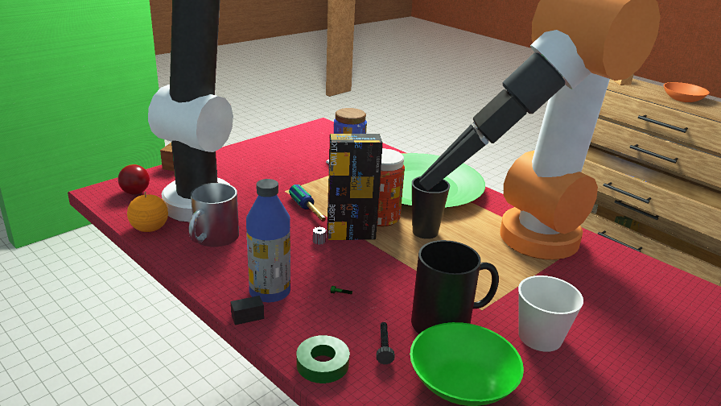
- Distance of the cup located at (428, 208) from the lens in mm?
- 1055 millimetres.
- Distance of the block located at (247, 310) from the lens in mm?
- 861 millimetres.
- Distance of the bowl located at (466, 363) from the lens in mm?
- 814 millimetres.
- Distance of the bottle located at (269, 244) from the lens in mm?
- 866 millimetres.
